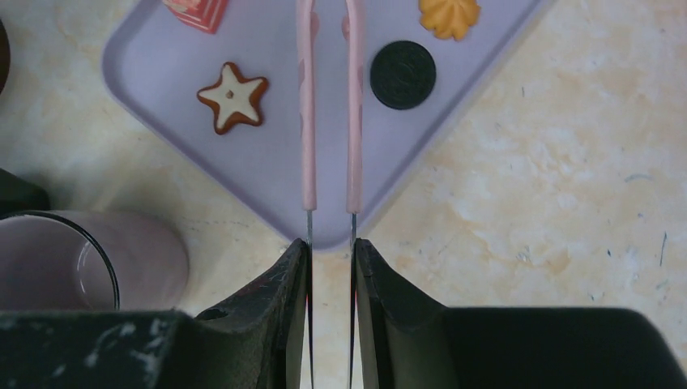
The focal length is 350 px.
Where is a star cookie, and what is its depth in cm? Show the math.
Location: (232, 96)
Edge pixels: (222, 69), (251, 125)
Apparent size = √((251 - 222)² + (125 - 69)²) = 63 px
Real size ≈ 4.4 cm
Depth = focal length · real size / apparent size = 350 · 4.4 / 63 = 24.4 cm
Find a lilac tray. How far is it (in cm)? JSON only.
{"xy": [163, 58], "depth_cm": 25.2}
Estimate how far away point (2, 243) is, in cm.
17.9
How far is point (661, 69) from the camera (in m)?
0.252
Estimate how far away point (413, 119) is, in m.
0.249
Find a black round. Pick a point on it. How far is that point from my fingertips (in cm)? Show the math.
Where the fingertips would meet: pixel (334, 245), depth ≈ 14.9 cm
Black round: pixel (404, 68), depth ≈ 23.9 cm
Forward = object depth - fingertip depth = 23.9 - 14.9 = 9.0 cm
Right of the fingertips ≈ 4.6 cm
Down from the fingertips ≈ -10.8 cm
Distance = √(forward² + right² + down²) = √(9.0² + 4.6² + (-10.8)²) = 14.8 cm
